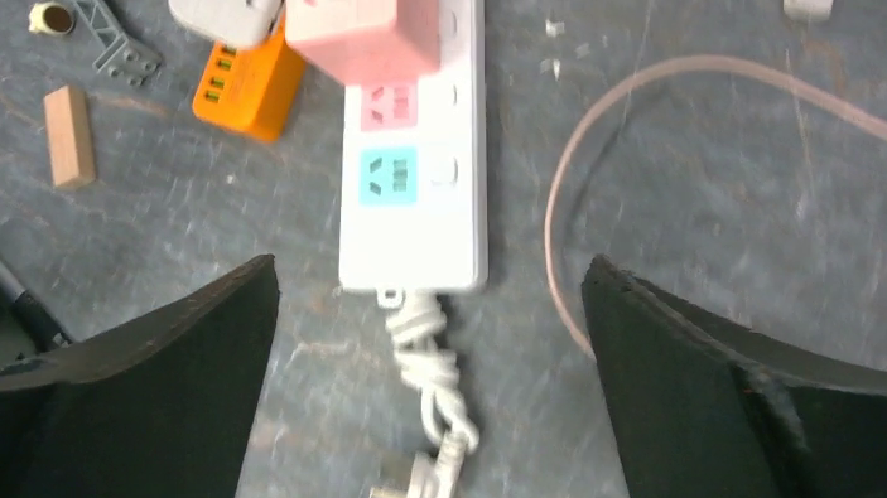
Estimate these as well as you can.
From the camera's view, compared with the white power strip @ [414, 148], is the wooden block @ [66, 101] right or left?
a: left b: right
a
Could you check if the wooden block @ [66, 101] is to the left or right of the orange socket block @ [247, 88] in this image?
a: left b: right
a
